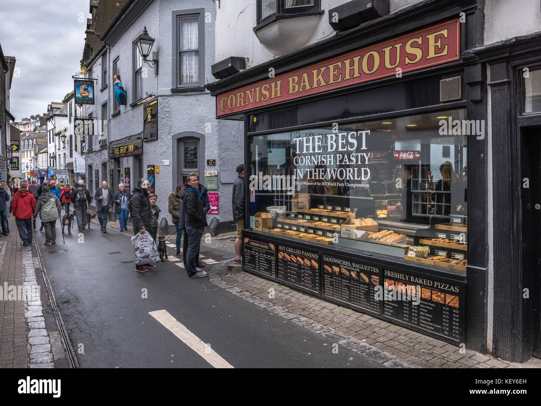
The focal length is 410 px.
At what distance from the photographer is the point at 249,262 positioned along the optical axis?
8.10 metres

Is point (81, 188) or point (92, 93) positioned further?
point (92, 93)

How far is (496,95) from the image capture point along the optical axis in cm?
415

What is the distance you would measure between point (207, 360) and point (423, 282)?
2598mm

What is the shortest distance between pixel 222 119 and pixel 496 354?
6983 millimetres

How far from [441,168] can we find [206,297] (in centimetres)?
404

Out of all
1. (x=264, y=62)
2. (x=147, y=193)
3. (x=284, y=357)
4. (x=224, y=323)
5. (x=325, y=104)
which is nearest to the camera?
(x=284, y=357)

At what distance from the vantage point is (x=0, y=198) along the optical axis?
13.5m

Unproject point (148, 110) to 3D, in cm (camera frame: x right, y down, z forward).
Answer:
(-445, -338, 1501)

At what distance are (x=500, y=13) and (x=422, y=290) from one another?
305 centimetres

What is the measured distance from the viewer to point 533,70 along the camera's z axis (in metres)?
3.95

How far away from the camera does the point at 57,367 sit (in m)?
4.17

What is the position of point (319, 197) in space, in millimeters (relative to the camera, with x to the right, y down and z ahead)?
(853, -87, 7106)

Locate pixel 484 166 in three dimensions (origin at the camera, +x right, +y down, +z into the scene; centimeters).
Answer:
(224, -38, 429)

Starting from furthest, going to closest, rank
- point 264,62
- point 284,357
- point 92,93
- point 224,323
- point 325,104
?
point 92,93, point 264,62, point 325,104, point 224,323, point 284,357

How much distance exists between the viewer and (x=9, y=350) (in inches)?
179

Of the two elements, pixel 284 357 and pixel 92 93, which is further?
pixel 92 93

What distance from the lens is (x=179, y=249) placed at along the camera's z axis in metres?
10.3

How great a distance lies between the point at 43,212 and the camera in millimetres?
11863

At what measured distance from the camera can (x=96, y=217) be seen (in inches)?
815

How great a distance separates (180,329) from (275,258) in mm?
2501

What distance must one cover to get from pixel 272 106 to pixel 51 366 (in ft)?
17.2

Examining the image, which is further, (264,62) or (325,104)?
(264,62)
